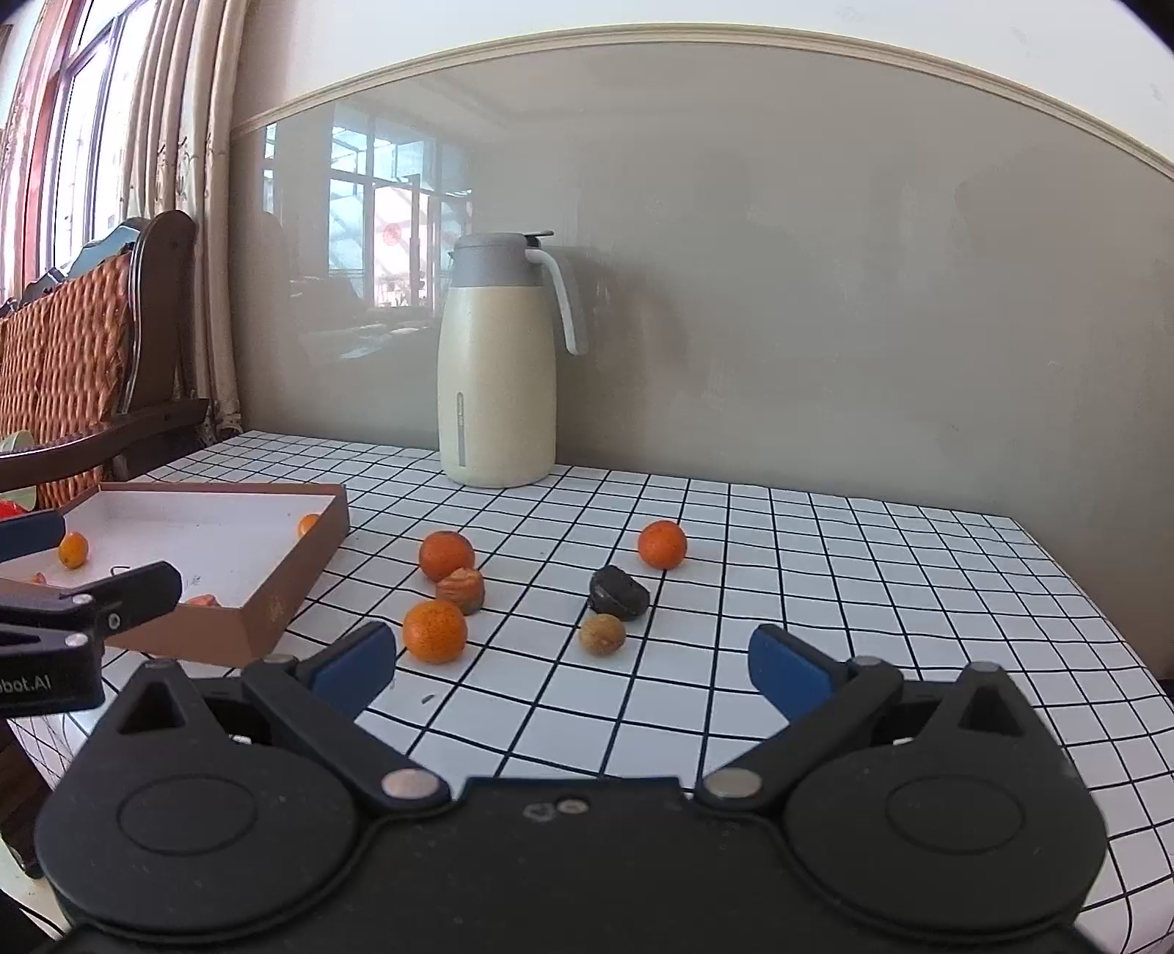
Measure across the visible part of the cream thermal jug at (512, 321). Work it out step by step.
Real span ≈ 26.8 cm
Endpoints: (512, 233), (512, 486)
Span in pixels = 486 − 233 = 253 px
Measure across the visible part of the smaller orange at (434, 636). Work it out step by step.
Real span ≈ 3.8 cm
Endpoints: (434, 599), (434, 663)
Span in pixels = 663 − 599 = 64 px
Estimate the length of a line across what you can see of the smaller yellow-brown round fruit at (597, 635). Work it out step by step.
Real span ≈ 2.8 cm
Endpoints: (579, 635), (625, 635)
Span in pixels = 625 − 579 = 46 px
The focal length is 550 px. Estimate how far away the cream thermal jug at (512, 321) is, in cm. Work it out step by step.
Depth = focal length × real span ÷ span in pixels = 550 × 26.8 ÷ 253 = 58.3 cm
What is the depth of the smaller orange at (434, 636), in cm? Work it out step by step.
Depth = focal length × real span ÷ span in pixels = 550 × 3.8 ÷ 64 = 32.7 cm
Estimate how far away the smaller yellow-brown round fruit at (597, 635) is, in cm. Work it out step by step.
Depth = focal length × real span ÷ span in pixels = 550 × 2.8 ÷ 46 = 33.5 cm
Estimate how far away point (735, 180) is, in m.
0.531
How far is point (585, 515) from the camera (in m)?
0.533
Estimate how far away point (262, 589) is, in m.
0.302
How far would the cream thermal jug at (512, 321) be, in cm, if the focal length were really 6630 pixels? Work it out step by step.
Depth = focal length × real span ÷ span in pixels = 6630 × 26.8 ÷ 253 = 702.3 cm
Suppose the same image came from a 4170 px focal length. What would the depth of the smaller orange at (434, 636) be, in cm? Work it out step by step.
Depth = focal length × real span ÷ span in pixels = 4170 × 3.8 ÷ 64 = 247.6 cm
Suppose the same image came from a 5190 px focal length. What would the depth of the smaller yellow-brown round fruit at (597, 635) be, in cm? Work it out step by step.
Depth = focal length × real span ÷ span in pixels = 5190 × 2.8 ÷ 46 = 315.9 cm
